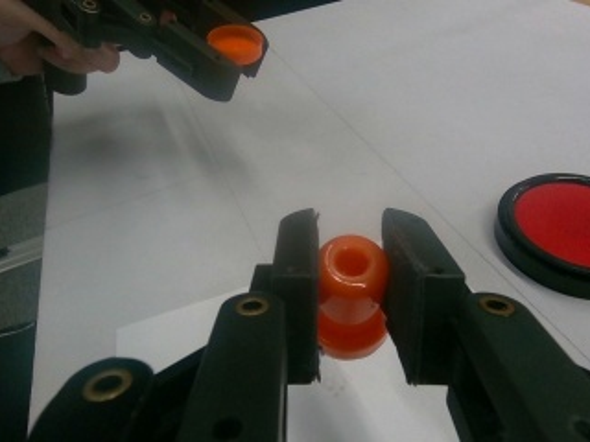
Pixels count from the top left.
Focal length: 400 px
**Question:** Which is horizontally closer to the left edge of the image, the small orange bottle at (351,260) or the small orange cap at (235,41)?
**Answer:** The small orange cap

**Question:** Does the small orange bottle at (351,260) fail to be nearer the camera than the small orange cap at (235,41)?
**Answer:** No

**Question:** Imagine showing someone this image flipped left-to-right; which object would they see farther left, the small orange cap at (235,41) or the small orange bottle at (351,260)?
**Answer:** The small orange bottle

